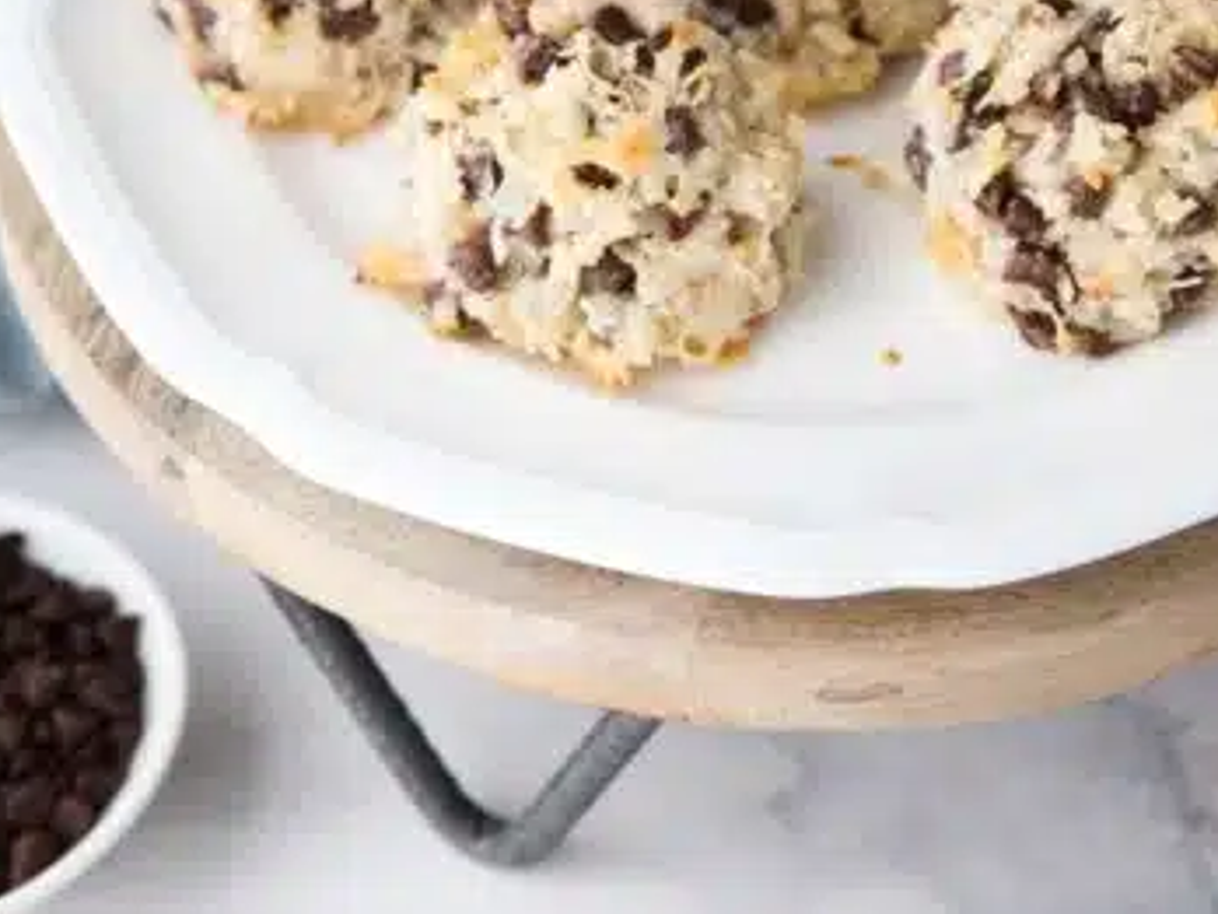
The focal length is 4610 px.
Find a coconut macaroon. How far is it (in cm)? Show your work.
Position in the image: (600, 183)
Edge pixels: (407, 134), (799, 236)
Apparent size = √((799 − 407)² + (236 − 134)²) = 405 px
True size ≈ 5.5 cm
Distance from the camera = focal length × true size ÷ apparent size = 4610 × 5.5 ÷ 405 = 62.6 cm
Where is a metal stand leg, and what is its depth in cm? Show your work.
Position in the image: (435, 772)
Edge pixels: (267, 593), (579, 821)
Apparent size = √((579 − 267)² + (821 − 593)²) = 386 px
True size ≈ 5.6 cm
Distance from the camera = focal length × true size ÷ apparent size = 4610 × 5.6 ÷ 386 = 66.9 cm
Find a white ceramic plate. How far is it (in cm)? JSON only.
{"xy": [824, 369], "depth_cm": 63.1}
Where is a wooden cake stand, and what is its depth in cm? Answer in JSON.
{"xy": [757, 632], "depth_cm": 60.7}
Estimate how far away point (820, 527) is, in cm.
60.2
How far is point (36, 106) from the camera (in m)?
0.652
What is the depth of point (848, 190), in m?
0.660
